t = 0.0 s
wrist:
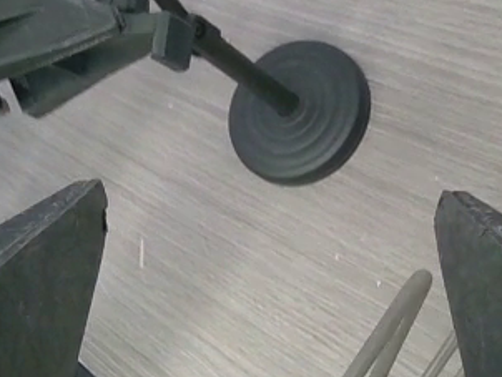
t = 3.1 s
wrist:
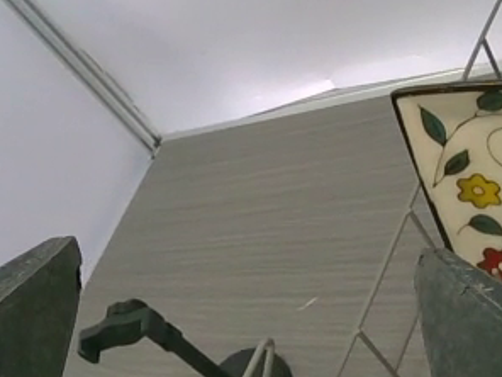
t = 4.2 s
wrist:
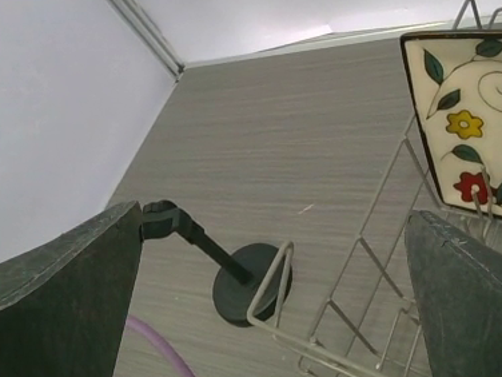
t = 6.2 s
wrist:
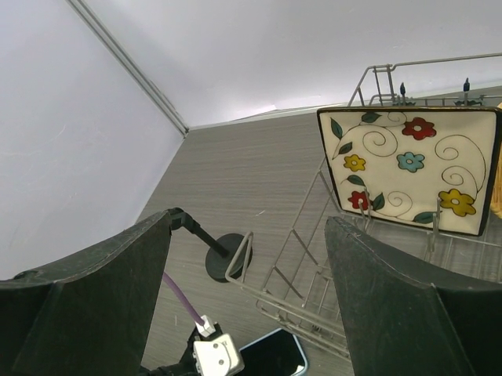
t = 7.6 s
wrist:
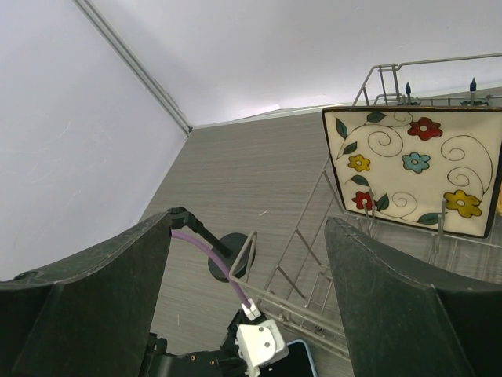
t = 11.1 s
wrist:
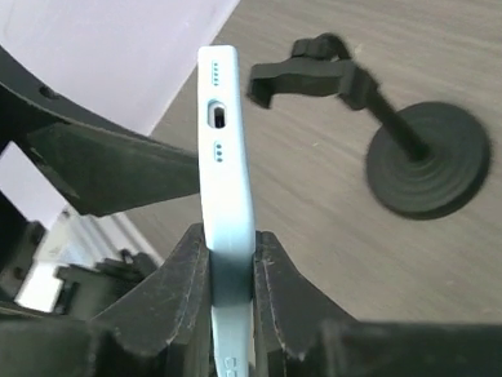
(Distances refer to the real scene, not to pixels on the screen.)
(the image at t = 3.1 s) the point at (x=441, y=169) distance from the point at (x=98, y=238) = 28.3 in
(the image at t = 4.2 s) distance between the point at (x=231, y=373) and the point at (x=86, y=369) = 21.4 in
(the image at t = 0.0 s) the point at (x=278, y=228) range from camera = 18.7 in
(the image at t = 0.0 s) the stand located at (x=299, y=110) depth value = 18.4 in
